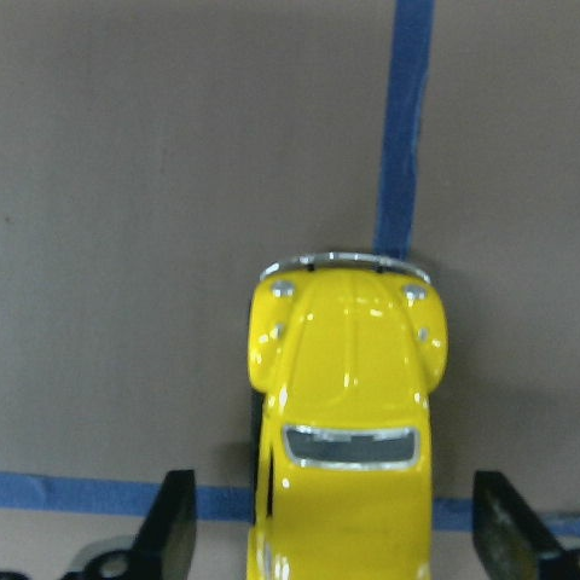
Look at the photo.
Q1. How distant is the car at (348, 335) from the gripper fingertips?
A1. 58 mm

